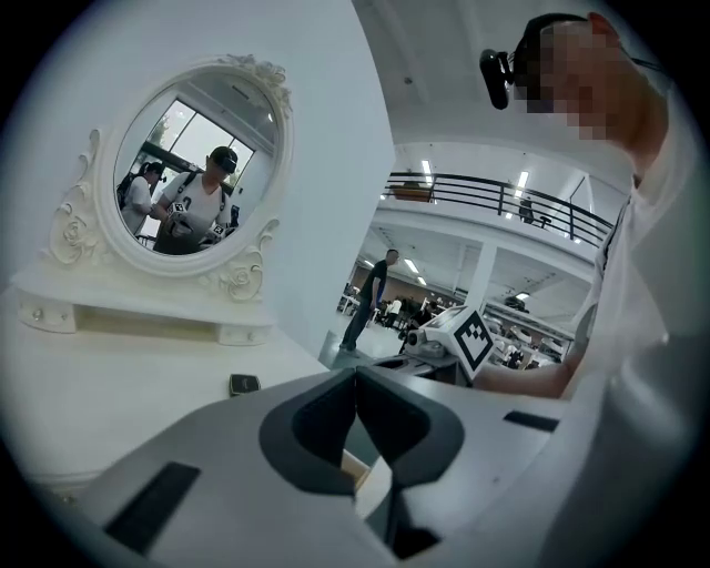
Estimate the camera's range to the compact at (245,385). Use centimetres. It's 29.0 cm away.
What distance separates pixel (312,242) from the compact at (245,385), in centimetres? They're about 58.1 cm apart.
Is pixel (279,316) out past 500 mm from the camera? yes
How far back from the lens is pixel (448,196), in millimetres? The camera is 2714 mm from pixel (448,196).
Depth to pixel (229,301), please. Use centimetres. 47.8 cm from the camera.
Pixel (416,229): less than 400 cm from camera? yes
